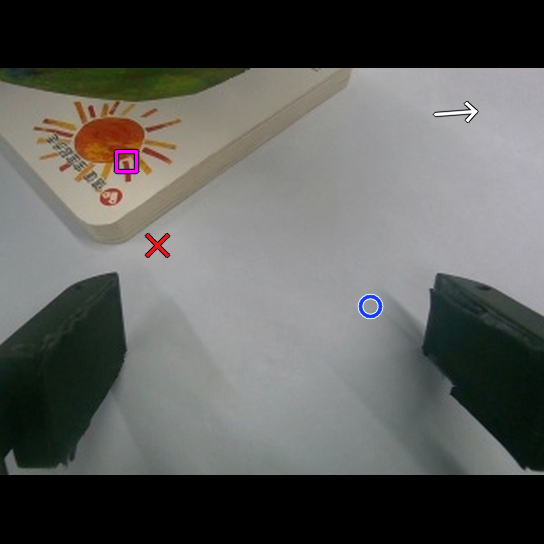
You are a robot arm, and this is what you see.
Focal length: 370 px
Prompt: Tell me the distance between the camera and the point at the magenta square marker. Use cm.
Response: 11.6 centimetres

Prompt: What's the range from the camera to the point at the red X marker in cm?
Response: 11.4 centimetres

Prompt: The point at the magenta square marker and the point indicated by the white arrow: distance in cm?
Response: 13.9 centimetres

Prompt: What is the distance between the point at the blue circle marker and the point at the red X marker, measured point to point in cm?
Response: 6.7 centimetres

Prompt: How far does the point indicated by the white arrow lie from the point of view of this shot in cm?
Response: 15.6 centimetres

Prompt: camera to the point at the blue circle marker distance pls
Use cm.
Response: 11.0 centimetres

